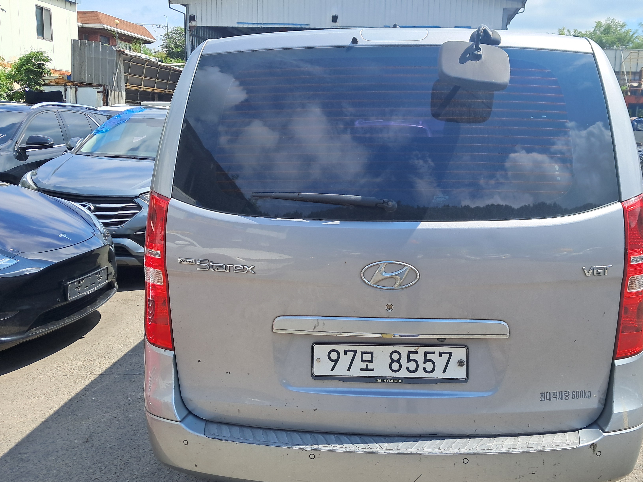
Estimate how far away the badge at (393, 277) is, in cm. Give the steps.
Edges: (360, 275), (419, 275)
Physical size: about 19.4 cm
Apparent size = 419 - 360 = 59 px
Focal length: about 630 px
Distance from the camera = focal length * physical size / apparent size = 630 * 19.4 / 59 = 207.2 cm
